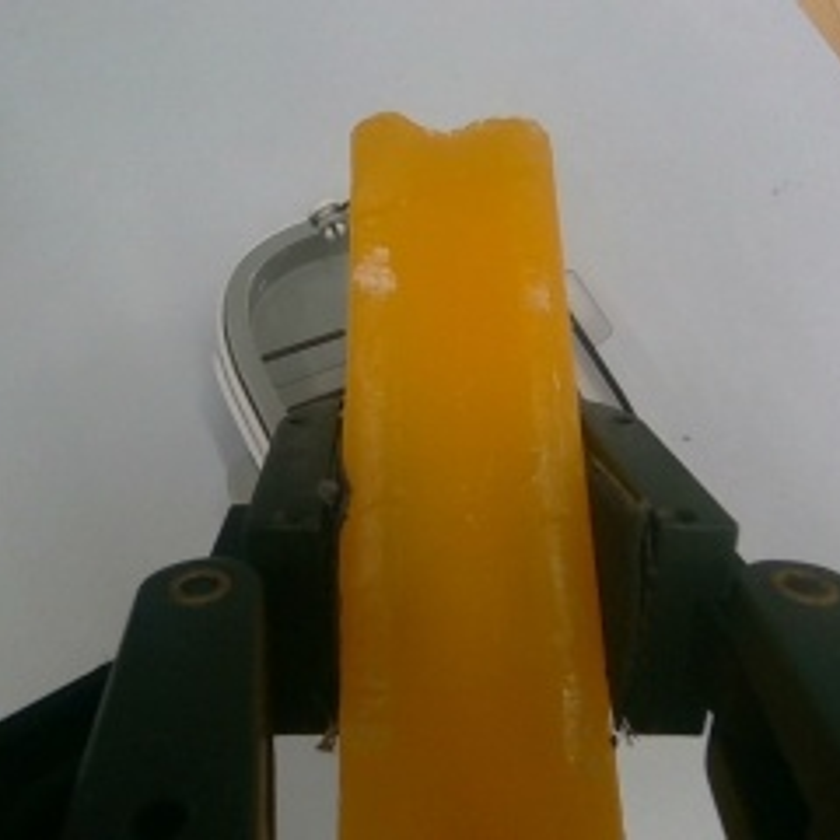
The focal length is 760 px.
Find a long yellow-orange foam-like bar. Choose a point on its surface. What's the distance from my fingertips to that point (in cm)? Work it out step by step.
Where the fingertips would meet: pixel (450, 463), depth ≈ 11.2 cm
Long yellow-orange foam-like bar: pixel (477, 754), depth ≈ 7.6 cm
Forward = object depth − fingertip depth = 7.6 − 11.2 = -3.6 cm
Right of the fingertips ≈ 0.0 cm
Down from the fingertips ≈ 2.7 cm
Total distance = √(forward² + right² + down²) = √((-3.6)² + 0.0² + 2.7²) = 4.5 cm
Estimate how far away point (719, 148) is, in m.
0.27
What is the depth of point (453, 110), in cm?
27.6
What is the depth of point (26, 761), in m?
0.06
